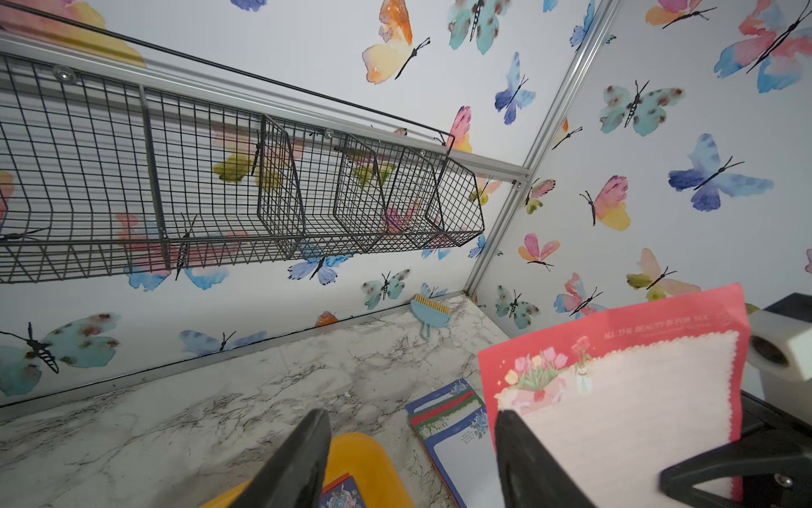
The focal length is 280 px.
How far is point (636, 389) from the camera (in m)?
0.175
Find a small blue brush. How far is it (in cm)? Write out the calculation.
Pixel: (432, 313)
Endpoints: (414, 296), (438, 327)
Size in the image = √((438 - 414)² + (327 - 296)²) = 39 px
Physical size ≈ 10.8 cm
Depth = focal length · physical size / size in the image = 280 · 10.8 / 39 = 77.5 cm
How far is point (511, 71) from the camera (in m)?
0.579
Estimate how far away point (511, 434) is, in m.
0.077
